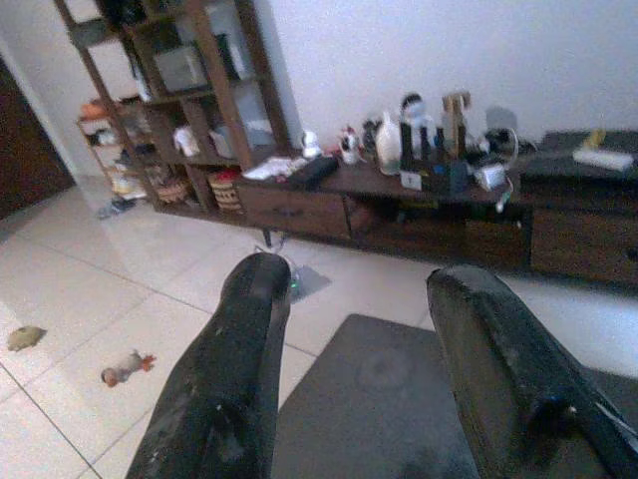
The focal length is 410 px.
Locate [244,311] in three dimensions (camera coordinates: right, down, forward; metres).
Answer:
(-0.014, 0.013, 0.073)

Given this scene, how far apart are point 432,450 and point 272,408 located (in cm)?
51.0

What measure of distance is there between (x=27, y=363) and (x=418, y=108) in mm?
1489

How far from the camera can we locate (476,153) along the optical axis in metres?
1.127

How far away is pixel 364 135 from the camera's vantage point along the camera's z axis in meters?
1.390

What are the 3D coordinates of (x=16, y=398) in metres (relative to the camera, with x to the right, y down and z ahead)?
(-0.902, 0.462, 1.172)

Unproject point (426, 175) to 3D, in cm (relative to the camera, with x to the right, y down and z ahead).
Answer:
(27.2, -17.5, 109.5)

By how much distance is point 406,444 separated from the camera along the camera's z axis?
1.700 feet

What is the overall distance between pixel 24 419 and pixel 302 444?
0.989 meters

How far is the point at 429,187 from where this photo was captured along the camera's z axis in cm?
110.1

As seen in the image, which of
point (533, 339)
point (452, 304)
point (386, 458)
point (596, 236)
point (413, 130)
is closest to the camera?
point (533, 339)

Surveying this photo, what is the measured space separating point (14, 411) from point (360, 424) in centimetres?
111.2

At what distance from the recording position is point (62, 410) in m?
1.098

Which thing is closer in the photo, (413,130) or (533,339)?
(533,339)

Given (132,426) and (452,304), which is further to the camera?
(132,426)

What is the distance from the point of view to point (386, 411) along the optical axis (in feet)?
1.852

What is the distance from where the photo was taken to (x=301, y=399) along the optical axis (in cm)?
61.6

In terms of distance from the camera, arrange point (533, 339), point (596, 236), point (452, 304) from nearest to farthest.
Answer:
point (533, 339)
point (452, 304)
point (596, 236)

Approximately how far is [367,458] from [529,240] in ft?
2.355

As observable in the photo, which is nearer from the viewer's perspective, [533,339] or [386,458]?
[533,339]

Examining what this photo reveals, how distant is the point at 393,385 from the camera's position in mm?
600

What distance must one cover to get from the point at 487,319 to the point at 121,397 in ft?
4.114

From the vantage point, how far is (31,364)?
4.216 feet
